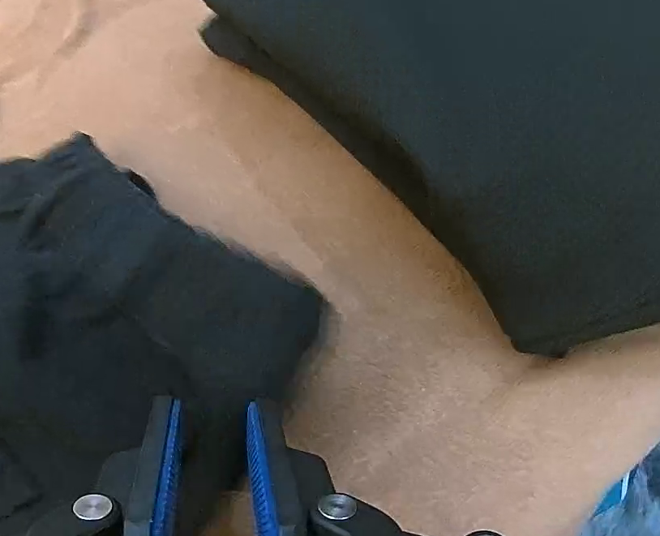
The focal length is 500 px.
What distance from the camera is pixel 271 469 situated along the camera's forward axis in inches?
3.39

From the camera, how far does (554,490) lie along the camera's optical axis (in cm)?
16.4

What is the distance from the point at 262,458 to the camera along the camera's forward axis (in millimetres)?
90

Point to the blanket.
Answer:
[382,370]

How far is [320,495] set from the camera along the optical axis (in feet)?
0.266

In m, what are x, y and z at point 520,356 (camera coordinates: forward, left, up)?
(0.194, -0.078, -0.034)

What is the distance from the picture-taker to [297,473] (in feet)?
0.285

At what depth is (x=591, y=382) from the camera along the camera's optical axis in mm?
184

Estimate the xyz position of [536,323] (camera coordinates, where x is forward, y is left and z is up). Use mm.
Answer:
(191, -83, -21)

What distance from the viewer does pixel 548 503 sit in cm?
16.2

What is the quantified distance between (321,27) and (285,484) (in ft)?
0.725

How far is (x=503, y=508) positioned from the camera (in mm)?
164
